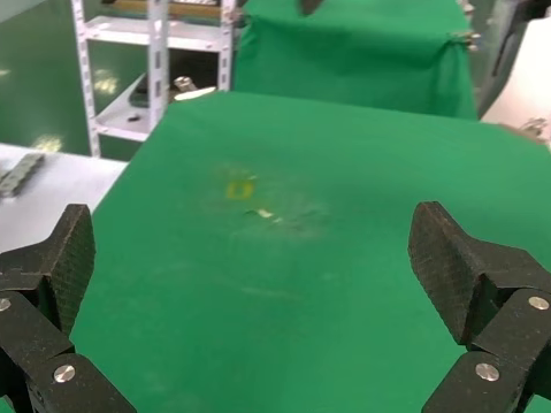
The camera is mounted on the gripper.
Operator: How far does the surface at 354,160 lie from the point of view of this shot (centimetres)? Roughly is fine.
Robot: 69cm
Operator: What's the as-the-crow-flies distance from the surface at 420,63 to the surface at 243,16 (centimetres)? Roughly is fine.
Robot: 43cm
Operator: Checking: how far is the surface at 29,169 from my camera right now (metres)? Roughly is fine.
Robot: 0.72m
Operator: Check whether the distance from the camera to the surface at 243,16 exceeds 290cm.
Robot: no
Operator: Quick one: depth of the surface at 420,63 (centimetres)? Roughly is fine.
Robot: 119cm
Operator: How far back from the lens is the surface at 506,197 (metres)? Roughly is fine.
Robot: 0.66m
